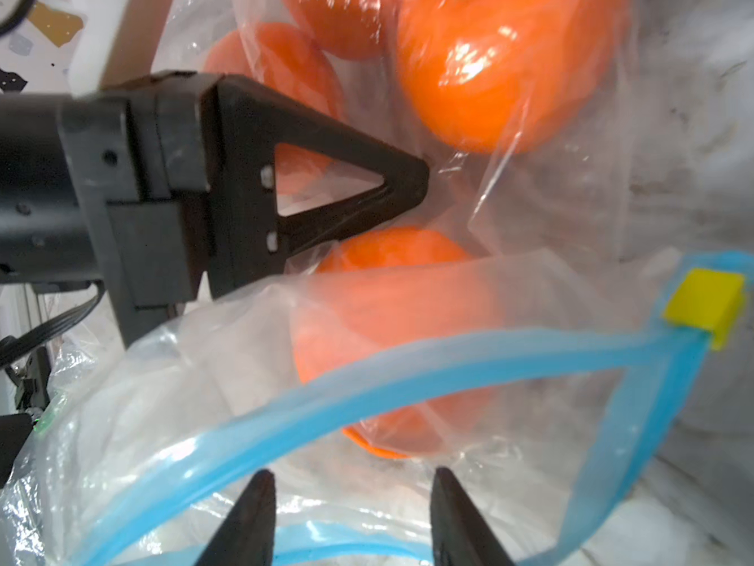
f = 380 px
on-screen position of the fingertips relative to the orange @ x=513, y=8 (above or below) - Below.
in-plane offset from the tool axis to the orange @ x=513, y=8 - Right: 1.7 in, up: 4.0 in.
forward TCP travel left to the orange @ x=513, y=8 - 2.3 in.
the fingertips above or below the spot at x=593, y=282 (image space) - Below.
